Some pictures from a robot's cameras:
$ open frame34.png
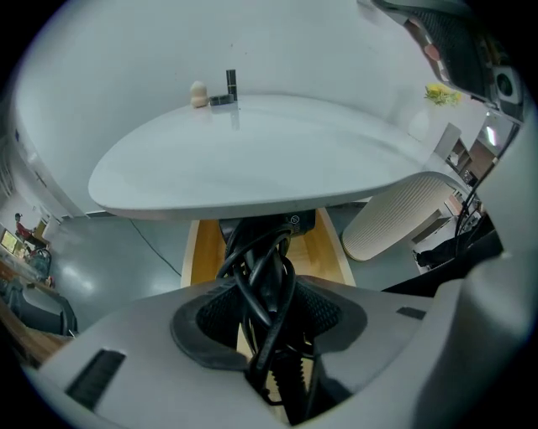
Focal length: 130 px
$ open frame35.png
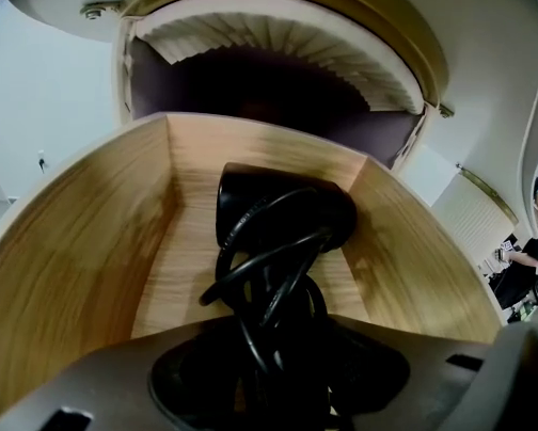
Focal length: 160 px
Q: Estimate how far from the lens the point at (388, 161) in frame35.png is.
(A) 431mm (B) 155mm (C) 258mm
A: B
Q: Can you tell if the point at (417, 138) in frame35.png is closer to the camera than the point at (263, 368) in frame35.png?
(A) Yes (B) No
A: B
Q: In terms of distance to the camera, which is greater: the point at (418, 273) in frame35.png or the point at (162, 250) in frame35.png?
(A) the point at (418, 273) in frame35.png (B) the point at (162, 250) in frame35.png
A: B
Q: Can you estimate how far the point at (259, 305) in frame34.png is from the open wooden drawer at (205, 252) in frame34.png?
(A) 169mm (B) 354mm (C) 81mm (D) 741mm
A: A
